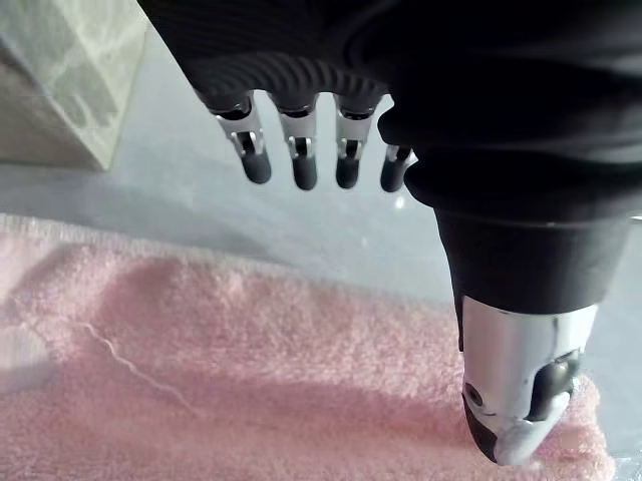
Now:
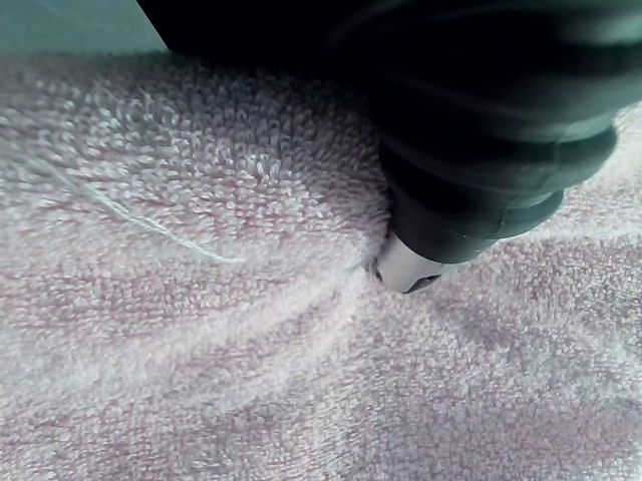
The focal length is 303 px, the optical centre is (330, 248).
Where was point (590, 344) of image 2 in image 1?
out of view
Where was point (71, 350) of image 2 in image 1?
out of view
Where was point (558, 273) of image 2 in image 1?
out of view
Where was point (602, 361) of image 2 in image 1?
out of view
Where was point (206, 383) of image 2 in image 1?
out of view
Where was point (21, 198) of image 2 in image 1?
out of view
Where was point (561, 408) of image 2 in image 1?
out of view
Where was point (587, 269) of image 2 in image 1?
out of view
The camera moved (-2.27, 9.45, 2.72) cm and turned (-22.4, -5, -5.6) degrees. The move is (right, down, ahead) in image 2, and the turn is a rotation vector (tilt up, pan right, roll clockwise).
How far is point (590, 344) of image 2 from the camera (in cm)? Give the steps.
Same point in image 1: out of view, so can't triangulate
Depth by eye ≈ 10.4 cm
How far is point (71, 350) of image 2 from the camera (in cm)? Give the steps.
Same point in image 1: out of view, so can't triangulate
Depth by eye ≈ 7.8 cm
